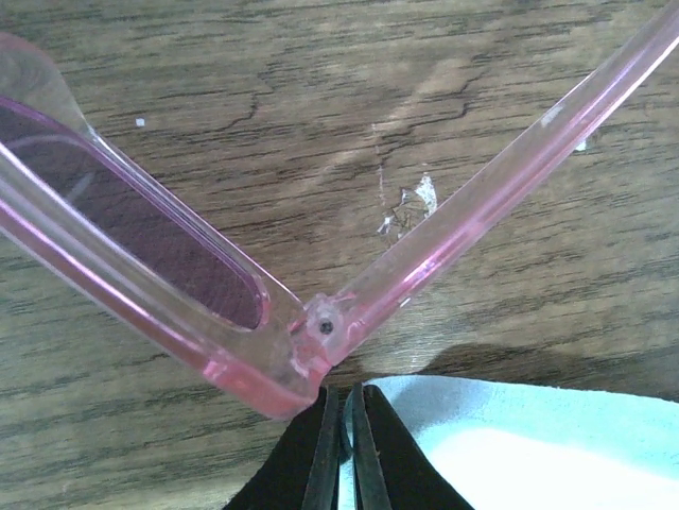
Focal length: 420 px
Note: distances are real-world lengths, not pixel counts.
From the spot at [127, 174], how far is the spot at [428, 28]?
6.8 centimeters

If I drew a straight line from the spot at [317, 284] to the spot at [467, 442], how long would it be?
5.5 centimeters

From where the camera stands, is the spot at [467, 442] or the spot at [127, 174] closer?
the spot at [127, 174]

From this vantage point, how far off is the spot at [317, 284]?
9.2 centimeters

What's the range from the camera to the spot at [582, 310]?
10.3 centimeters

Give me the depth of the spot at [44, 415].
8.8 centimeters

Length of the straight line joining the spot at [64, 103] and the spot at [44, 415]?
6.5 centimeters

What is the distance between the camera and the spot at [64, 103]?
7.7 centimeters

